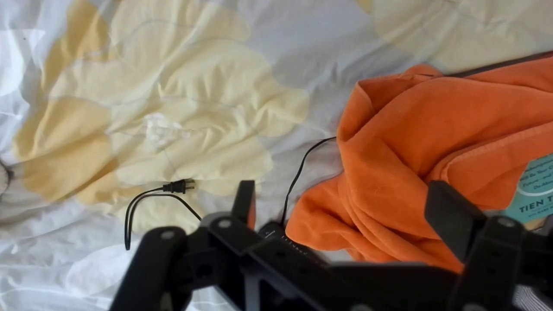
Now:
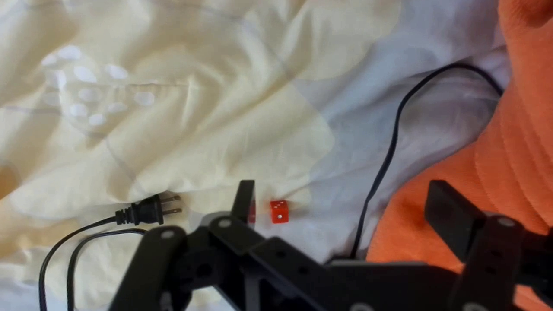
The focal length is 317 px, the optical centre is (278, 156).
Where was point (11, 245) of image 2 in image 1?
[109, 195]
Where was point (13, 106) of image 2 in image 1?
[125, 132]
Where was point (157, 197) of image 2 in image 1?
[183, 180]
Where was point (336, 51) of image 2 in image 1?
[278, 126]
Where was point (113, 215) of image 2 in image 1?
[161, 186]
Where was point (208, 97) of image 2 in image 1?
[216, 138]
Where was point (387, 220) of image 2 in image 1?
[298, 206]
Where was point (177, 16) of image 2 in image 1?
[207, 105]
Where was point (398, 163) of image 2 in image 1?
[305, 179]
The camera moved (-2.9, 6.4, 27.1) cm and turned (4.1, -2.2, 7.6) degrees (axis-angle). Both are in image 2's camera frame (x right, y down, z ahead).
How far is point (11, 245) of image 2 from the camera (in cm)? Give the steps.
In image 1: (109, 195)
Lens distortion: small
With the camera's turn undone = (109, 195) rotated by (-4.1, 2.2, -7.6) degrees = (130, 238)
Disparity in x = 130 - 11 = 119 px
Pixels from centre = 130 - 278 = -148 px
Depth = (focal length × move right - pixels from centre × move ahead) / disparity = (317 × (-2.9) - (-148) × 27.1) / 119 = (-919.3 - (-4010.8)) / 119 = 3091.5 / 119 = 26.0 cm
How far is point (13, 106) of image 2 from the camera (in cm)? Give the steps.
In image 1: (125, 132)
Lens distortion: small
With the camera's turn undone = (125, 132) rotated by (-4.1, 2.2, -7.6) degrees = (140, 174)
Disparity in x = 140 - 13 = 127 px
Pixels from centre = 140 - 278 = -138 px
Depth = (focal length × move right - pixels from centre × move ahead) / disparity = (317 × (-2.9) - (-138) × 27.1) / 127 = (-919.3 - (-3739.8)) / 127 = 2820.5 / 127 = 22.2 cm
